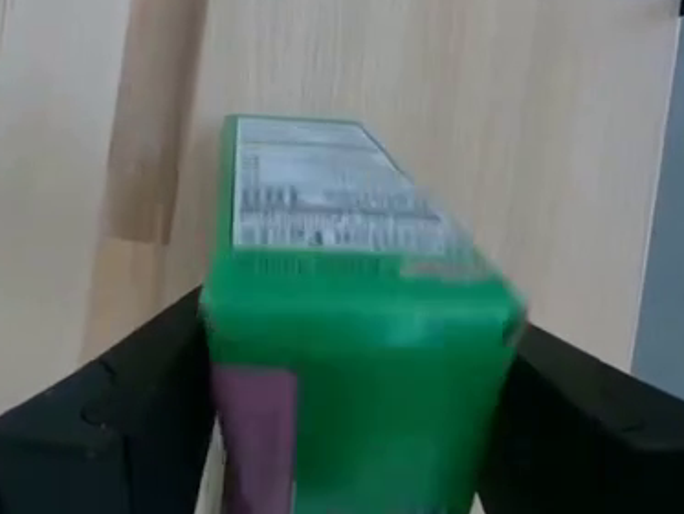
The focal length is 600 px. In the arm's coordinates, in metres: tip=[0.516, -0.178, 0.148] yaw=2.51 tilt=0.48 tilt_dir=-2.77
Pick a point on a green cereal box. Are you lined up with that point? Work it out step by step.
Green cereal box: pixel (351, 335)
Going straight down, the gripper lands at: (332, 312)
Gap right in the image: about -0.013 m, after correcting for the viewing angle (in raw pixels, the point is right of the landing spot)
Gap up in the image: about 0.002 m
Image right, in the arm's axes = (cos(yaw), sin(yaw)) = (cos(2.51), sin(2.51)) = (-0.807, 0.590)
Image up, in the arm's axes = (-sin(yaw), cos(yaw)) = (-0.590, -0.807)
Move = gap right * image right + gap up * image up = -0.013 * (-0.807, 0.590) + 0.002 * (-0.590, -0.807) = (0.009, -0.009) m
Goal = tip + move = (0.516, -0.178) + (0.009, -0.009) = (0.525, -0.187) m
Length of the move = sqrt(0.009^2 + (-0.009)^2) = 0.013 m
Lined up (within 0.02 m)? 0.013 < 0.02, so yes
